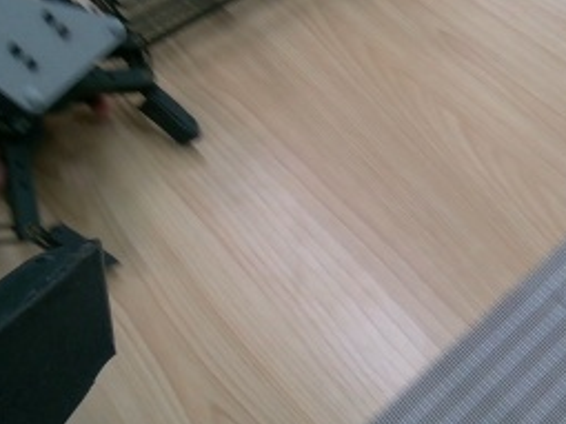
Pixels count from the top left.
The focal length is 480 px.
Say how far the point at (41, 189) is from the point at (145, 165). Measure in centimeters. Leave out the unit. 6.7
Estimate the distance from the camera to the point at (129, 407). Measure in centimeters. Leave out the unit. 24.3
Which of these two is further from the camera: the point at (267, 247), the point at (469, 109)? point at (469, 109)
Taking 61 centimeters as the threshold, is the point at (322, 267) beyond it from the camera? Nope
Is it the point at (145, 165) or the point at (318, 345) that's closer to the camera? point at (318, 345)
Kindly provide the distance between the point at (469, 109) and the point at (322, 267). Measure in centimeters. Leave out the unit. 15.5
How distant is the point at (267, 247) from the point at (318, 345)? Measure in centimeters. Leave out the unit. 6.5
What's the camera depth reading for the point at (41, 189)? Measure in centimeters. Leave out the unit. 31.3
